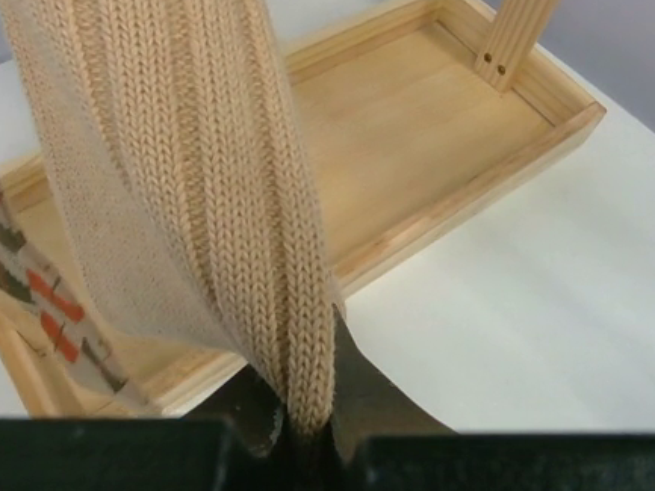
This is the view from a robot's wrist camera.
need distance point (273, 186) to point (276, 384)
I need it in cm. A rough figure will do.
Around 3 centimeters.
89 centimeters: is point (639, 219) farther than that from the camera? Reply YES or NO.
NO
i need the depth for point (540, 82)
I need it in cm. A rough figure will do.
The camera is 62 centimeters from point (540, 82).
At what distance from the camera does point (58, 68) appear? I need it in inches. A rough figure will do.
I'd estimate 3 inches.
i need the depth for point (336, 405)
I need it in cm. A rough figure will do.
It's roughly 9 centimeters from the lens.
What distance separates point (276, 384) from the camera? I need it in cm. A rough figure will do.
Close to 9 centimeters.
